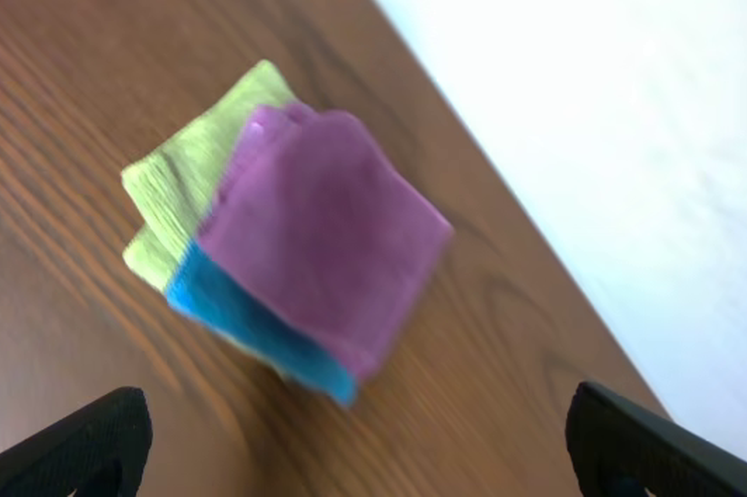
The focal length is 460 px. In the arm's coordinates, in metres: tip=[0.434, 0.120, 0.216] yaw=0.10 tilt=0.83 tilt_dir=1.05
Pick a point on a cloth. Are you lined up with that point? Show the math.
Cloth: pixel (326, 236)
Where the gripper would land if it went straight down: (153, 353)
Offset right in the image ≈ 0.074 m
Offset up in the image ≈ 0.069 m
Image right, in the arm's axes = (cos(yaw), sin(yaw)) = (cos(0.10), sin(0.10)) = (0.995, 0.100)
Image up, in the arm's axes = (-sin(yaw), cos(yaw)) = (-0.100, 0.995)
Move = offset right × image right + offset up × image up = 0.074 × (0.995, 0.100) + 0.069 × (-0.100, 0.995) = (0.067, 0.076) m
Goal = tip + move = (0.434, 0.120) + (0.067, 0.076) = (0.501, 0.196) m
Distance to move = √(0.067² + 0.076²) = 0.101 m
Lined up (within 0.02 m)? 0.101 ≥ 0.02, so no
